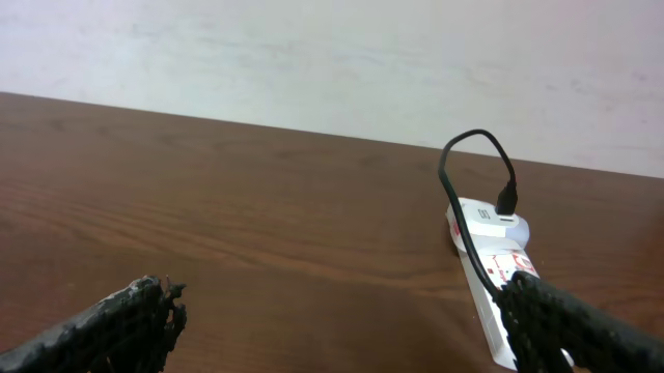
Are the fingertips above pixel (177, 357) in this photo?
Yes.

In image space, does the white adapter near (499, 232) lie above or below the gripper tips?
Above.

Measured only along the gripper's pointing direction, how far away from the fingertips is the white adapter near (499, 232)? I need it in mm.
197 mm.

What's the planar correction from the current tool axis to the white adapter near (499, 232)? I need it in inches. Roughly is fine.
Right 6 in, down 4 in.

